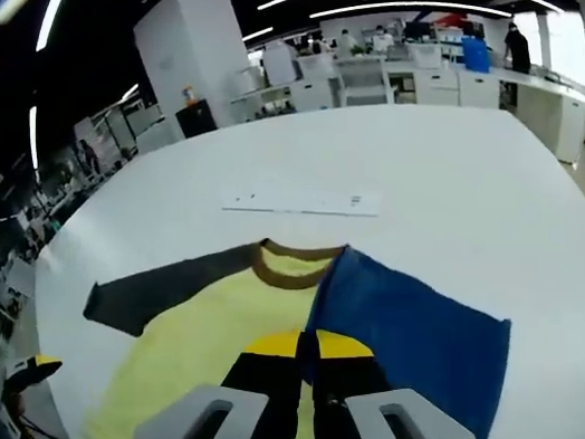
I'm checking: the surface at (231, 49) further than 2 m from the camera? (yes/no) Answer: yes
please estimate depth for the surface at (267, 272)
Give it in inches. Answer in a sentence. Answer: The surface at (267, 272) lies at roughly 11.5 in from the camera.
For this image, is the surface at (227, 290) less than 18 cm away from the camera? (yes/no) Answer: no
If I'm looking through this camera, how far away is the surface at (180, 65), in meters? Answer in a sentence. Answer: The camera is separated from the surface at (180, 65) by 2.180 m.
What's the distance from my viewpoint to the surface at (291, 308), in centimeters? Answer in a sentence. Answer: The z-distance from the camera to the surface at (291, 308) is 24.2 cm.
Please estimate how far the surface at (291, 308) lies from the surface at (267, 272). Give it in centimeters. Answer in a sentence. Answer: The direct distance between the surface at (291, 308) and the surface at (267, 272) works out to 6.7 cm.
